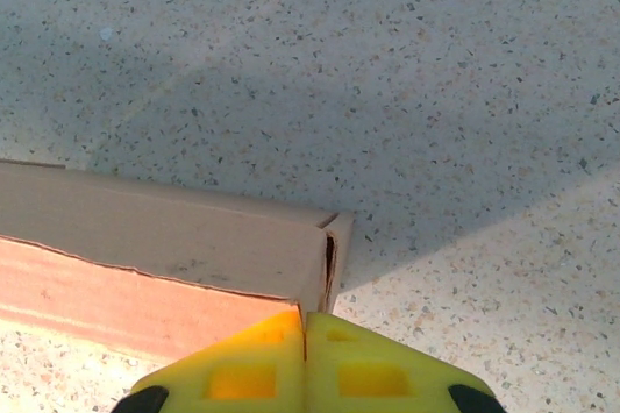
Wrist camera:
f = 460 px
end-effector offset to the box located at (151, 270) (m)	left 0.036, up 0.005, forward 0.016
